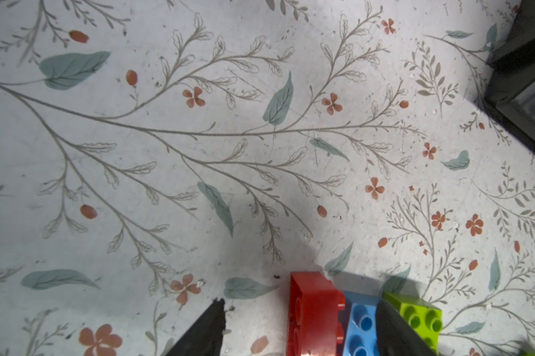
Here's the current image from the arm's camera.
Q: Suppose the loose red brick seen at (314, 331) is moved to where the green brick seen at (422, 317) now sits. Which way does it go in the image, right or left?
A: Right
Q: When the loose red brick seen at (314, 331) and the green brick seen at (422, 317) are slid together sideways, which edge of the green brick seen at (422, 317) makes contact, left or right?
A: Left
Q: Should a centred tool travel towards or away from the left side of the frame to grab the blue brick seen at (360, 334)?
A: Away from
